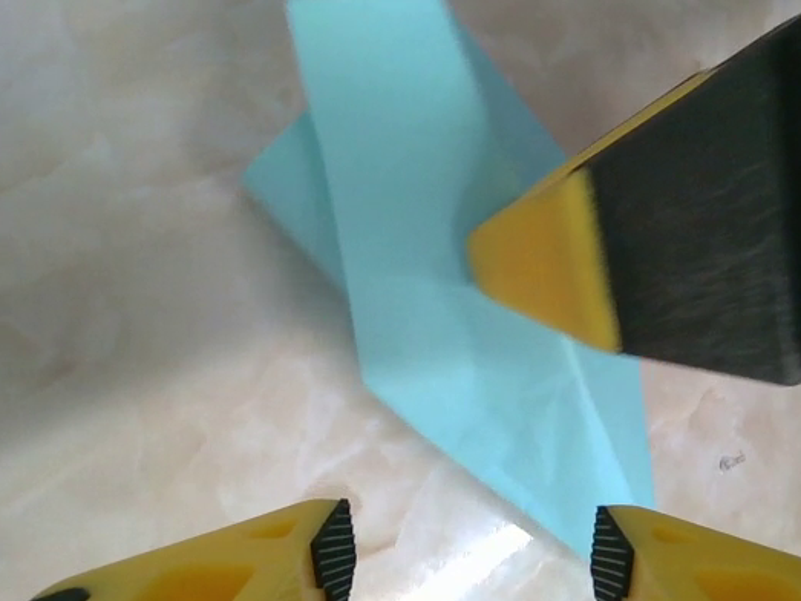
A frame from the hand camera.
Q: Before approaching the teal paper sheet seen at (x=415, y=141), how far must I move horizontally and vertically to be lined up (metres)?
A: left 0.013, up 0.047
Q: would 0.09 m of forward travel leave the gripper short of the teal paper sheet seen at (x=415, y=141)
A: no
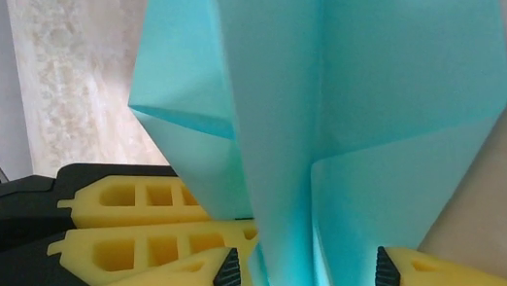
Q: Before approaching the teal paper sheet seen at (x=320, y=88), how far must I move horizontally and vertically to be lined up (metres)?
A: right 0.003, up 0.037
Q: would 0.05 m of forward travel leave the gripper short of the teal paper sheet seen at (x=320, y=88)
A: no
